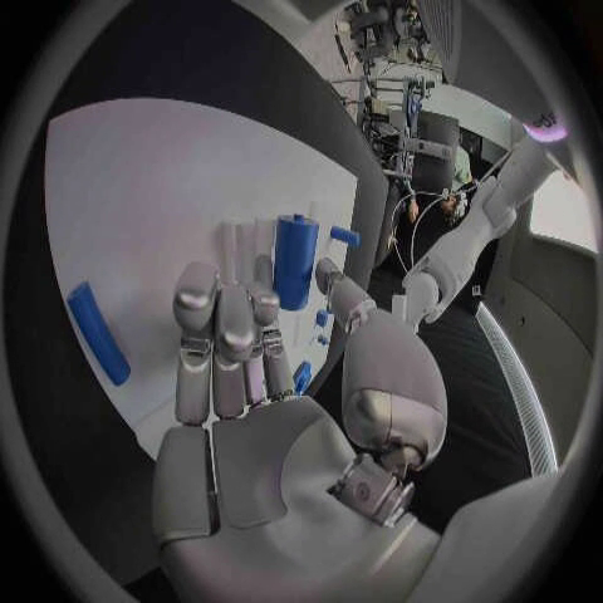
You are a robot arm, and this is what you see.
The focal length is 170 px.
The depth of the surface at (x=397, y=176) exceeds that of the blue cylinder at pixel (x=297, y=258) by 804 millimetres.
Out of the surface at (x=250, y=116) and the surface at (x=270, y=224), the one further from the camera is the surface at (x=270, y=224).
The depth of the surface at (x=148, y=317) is 82 millimetres.
